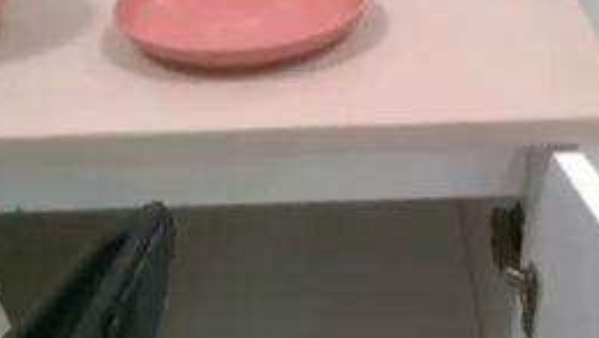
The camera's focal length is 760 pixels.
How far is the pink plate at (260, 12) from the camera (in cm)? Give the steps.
Real size ≈ 16.3 cm
Edges: (116, 12), (361, 12)
Size in pixels = 361 − 116 = 245 px
Distance = focal length × real size / size in pixels = 760 × 16.3 / 245 = 50.6 cm
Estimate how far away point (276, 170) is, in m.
0.425
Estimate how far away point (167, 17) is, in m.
0.523
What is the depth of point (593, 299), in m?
0.396
